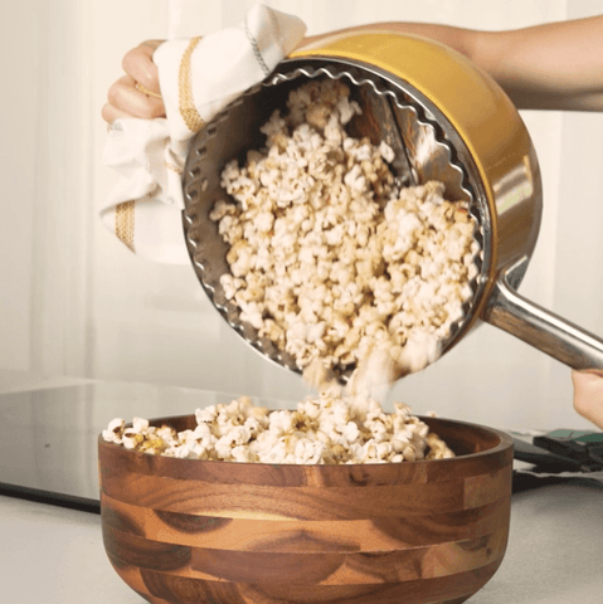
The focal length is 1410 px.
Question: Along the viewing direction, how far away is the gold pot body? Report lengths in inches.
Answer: Roughly 38.4 inches.

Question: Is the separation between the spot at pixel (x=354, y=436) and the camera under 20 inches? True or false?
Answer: False

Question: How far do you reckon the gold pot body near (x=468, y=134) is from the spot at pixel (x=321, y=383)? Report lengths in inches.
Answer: roughly 9.0 inches

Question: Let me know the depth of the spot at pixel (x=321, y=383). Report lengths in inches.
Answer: 42.4 inches or so.

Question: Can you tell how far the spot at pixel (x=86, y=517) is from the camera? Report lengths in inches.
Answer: 41.7 inches from the camera.

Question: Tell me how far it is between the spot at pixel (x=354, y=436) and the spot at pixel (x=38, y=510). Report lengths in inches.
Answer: Around 11.2 inches, point to point.

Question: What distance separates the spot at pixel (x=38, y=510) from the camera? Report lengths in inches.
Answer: The depth is 42.3 inches.

